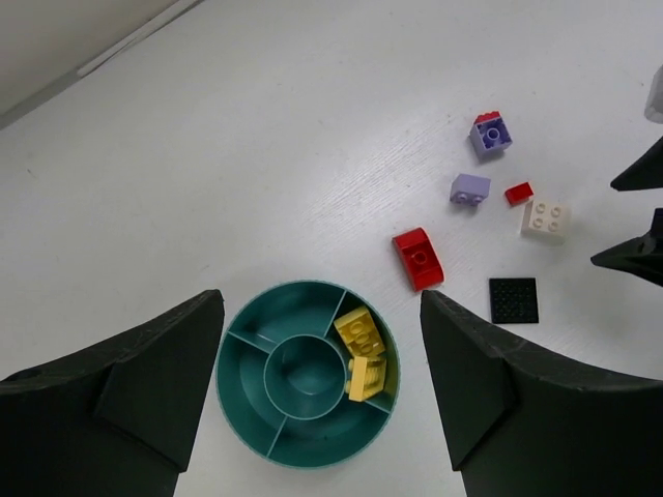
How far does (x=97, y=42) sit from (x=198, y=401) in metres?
0.513

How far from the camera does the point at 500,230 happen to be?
433 millimetres

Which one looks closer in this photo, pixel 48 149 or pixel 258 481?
pixel 258 481

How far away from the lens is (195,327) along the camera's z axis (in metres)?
0.121

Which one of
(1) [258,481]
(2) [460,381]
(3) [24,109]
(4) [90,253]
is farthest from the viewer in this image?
(3) [24,109]

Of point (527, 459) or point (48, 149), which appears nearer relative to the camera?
point (527, 459)

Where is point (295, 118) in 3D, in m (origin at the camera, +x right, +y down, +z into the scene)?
(-0.044, -0.153, 0.456)

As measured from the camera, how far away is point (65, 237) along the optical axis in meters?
0.439

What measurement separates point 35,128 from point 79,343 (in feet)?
0.825

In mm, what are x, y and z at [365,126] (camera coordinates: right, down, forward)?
(34, -143, 453)

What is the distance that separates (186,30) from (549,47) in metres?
0.425

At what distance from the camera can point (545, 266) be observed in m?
0.427

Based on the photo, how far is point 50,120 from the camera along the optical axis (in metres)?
0.460

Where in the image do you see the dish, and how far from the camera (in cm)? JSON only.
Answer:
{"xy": [280, 316], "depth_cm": 40.0}

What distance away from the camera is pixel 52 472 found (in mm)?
64

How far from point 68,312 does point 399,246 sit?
0.355m

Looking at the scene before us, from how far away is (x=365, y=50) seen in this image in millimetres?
467

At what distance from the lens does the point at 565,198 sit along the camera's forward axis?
1.437 ft
